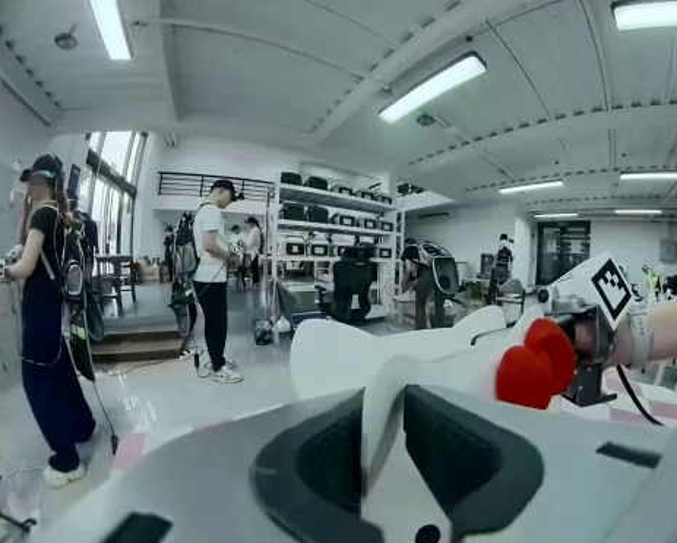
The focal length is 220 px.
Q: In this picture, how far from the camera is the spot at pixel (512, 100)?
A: From where the picture was taken, the spot at pixel (512, 100) is about 1.65 metres away.
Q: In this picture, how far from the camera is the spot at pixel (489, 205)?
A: From where the picture was taken, the spot at pixel (489, 205) is about 4.46 metres away.
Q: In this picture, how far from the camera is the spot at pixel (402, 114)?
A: From where the picture was taken, the spot at pixel (402, 114) is about 1.98 metres away.
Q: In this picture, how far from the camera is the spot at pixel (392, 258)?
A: From where the picture was taken, the spot at pixel (392, 258) is about 3.62 metres away.
